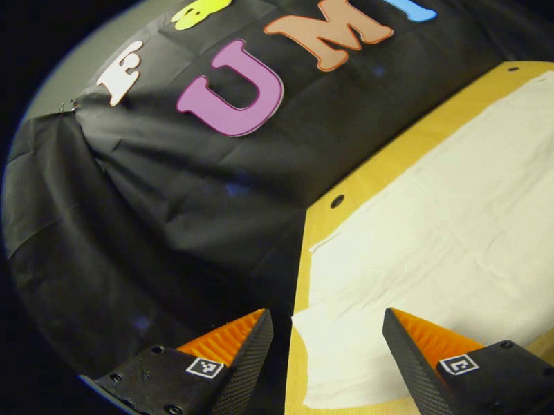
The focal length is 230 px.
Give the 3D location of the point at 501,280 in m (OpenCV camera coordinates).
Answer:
(0.200, 0.075, 0.112)

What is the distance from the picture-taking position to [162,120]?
58.8 centimetres

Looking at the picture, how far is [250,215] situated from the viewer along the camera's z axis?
714 mm

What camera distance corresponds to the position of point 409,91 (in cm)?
49.0

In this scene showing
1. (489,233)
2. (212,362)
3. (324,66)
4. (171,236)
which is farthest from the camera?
(171,236)

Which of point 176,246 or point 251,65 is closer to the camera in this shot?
point 251,65

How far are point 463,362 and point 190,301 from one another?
0.699 metres

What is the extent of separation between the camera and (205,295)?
652 mm

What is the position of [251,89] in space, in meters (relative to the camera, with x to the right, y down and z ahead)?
(-0.092, -0.377, 0.545)

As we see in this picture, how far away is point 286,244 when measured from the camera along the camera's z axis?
2.456 feet

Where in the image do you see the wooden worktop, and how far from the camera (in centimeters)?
(368,173), 55.2 centimeters

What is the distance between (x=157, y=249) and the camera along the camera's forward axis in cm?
64.6

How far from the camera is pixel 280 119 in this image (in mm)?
585

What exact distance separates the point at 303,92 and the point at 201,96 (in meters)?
0.296

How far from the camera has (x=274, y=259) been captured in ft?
2.494

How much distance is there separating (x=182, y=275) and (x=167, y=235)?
164 millimetres

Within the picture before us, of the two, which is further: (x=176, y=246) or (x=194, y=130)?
(x=176, y=246)

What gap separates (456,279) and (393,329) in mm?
130

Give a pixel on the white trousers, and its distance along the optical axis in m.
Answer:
(472, 228), 0.181 m
